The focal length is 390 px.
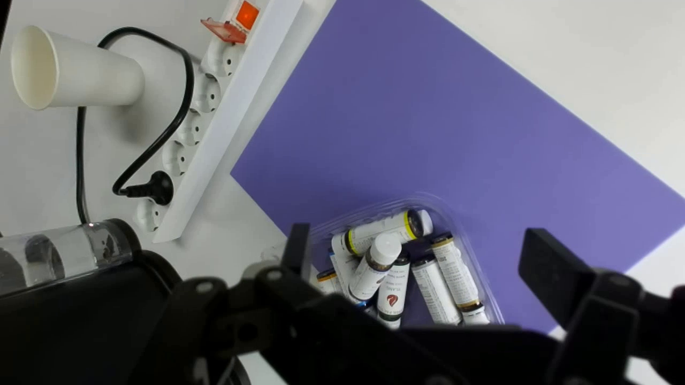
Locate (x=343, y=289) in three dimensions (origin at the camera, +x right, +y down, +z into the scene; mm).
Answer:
(-1, 88, 364)

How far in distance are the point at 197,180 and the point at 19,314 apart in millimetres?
209

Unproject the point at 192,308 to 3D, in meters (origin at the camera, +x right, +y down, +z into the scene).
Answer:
(-0.038, 0.029, 0.099)

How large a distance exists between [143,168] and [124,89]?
97mm

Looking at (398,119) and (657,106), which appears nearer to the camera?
(657,106)

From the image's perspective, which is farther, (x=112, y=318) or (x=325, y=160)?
(x=112, y=318)

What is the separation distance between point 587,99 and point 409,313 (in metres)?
0.228

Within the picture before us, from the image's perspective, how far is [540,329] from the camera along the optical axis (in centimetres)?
31.9

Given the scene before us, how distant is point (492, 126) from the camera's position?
0.318 m

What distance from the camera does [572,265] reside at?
0.417 feet

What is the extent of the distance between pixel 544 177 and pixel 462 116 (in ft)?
0.263

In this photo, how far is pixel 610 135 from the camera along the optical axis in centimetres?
28.4

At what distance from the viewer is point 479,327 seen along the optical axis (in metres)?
0.100

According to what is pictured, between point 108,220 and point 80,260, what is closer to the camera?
point 80,260

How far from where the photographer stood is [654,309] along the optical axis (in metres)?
0.112

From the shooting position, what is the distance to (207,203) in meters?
0.466

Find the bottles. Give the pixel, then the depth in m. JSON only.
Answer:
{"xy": [393, 291], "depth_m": 0.338}

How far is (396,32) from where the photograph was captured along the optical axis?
34.2cm
